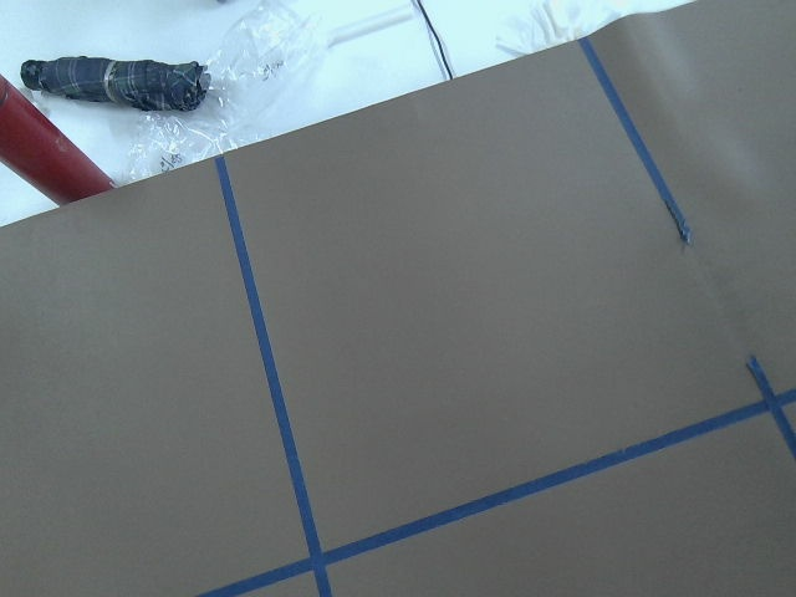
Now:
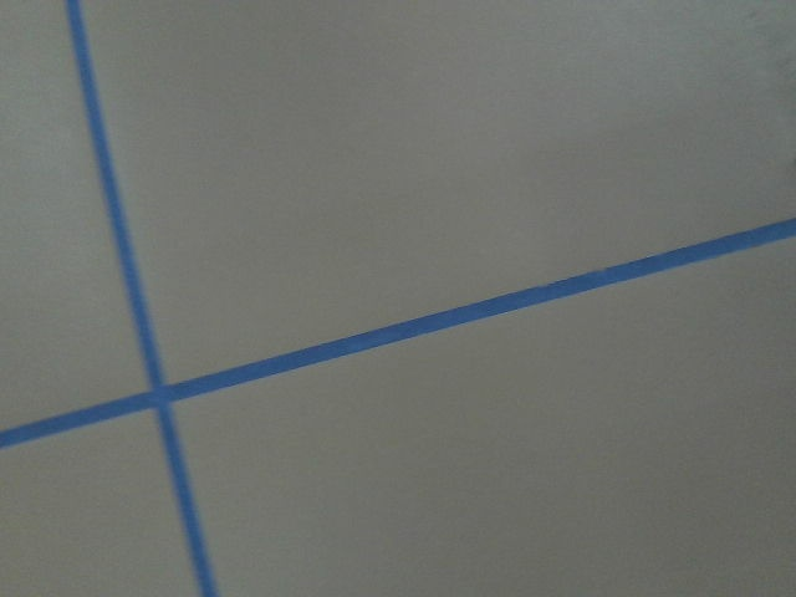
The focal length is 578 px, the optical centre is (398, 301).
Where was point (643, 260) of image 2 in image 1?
[633, 447]
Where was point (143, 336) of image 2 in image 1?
[299, 518]
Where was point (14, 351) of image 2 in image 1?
[205, 535]
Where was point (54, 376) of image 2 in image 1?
[236, 552]
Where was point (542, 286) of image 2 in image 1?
[570, 468]
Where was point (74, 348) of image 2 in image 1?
[249, 530]
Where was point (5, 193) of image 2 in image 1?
[192, 418]
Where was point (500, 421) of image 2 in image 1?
[552, 565]
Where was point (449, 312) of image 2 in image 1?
[510, 490]
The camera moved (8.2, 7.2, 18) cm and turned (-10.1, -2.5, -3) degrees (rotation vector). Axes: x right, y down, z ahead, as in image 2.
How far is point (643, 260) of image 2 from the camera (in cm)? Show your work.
Match in image 1: (633, 447)
Lens distortion: small
With the camera's turn undone = (633, 447) rotated by (10.1, 2.5, 3) degrees = (650, 356)
Shift in y = 356 - 260 = 96 px
Pixels from centre = 356 - 301 = 55 px
Depth = (focal length * move down - pixels from centre * move ahead) / shift = (578 * 7.2 - 55 * 18) / 96 = (4161.6 - 990) / 96 = 3171.6 / 96 = 33.0 cm
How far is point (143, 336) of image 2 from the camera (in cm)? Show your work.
Match in image 1: (299, 518)
Lens distortion: small
With the camera's turn undone = (299, 518) rotated by (10.1, 2.5, 3) degrees = (321, 402)
Shift in x = 321 - 143 = 178 px
Pixels from centre = 321 - 398 = -77 px
Depth = (focal length * move right - pixels from centre * move ahead) / shift = (578 * 8.2 - (-77) * 18) / 178 = (4739.6 - (-1386)) / 178 = 6125.6 / 178 = 34.4 cm
